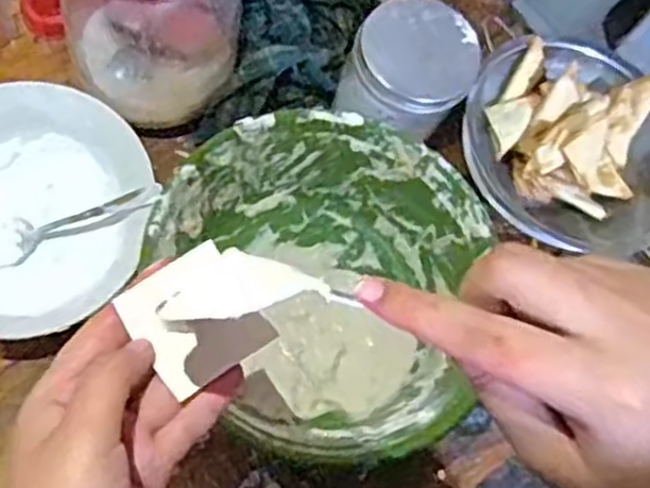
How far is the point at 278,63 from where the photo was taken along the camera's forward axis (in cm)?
61.3

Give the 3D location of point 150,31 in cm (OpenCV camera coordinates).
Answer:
(-14.1, -17.2, 63.4)

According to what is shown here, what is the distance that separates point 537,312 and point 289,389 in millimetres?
346

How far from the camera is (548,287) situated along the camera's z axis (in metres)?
0.28

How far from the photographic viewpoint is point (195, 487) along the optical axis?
0.56 meters

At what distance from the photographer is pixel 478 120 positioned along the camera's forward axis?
64.6 cm

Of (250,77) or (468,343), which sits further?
(250,77)

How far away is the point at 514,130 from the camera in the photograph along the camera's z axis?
0.65m

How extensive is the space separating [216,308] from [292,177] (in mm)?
359

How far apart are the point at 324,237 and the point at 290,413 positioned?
0.454ft

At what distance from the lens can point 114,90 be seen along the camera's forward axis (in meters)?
0.65

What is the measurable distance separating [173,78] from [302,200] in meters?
0.14

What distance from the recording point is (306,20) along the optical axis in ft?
2.12

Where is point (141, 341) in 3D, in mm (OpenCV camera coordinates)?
(-79, 41, 348)

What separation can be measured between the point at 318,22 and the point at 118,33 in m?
0.16

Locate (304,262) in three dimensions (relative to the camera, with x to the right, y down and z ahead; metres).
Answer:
(-0.018, 0.012, 0.637)

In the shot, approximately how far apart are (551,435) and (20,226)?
43.9cm

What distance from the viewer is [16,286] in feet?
1.88

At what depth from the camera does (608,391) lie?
0.867 ft
